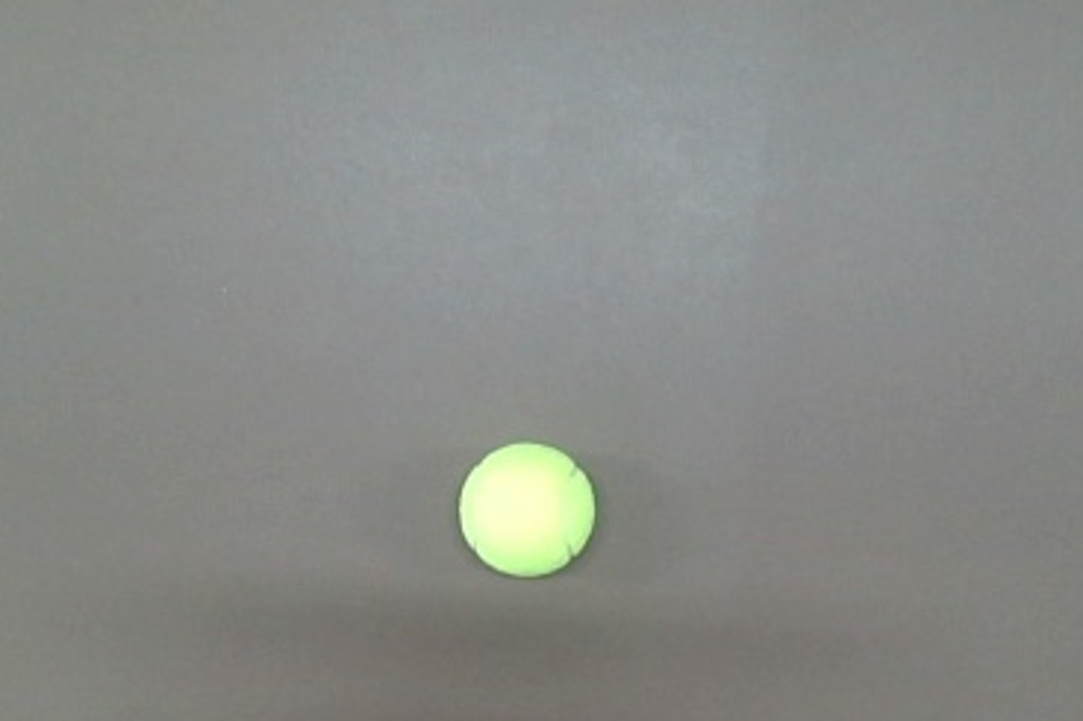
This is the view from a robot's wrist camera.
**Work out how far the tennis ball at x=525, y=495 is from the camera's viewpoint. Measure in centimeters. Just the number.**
54.3

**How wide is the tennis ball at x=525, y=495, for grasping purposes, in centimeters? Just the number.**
6.4

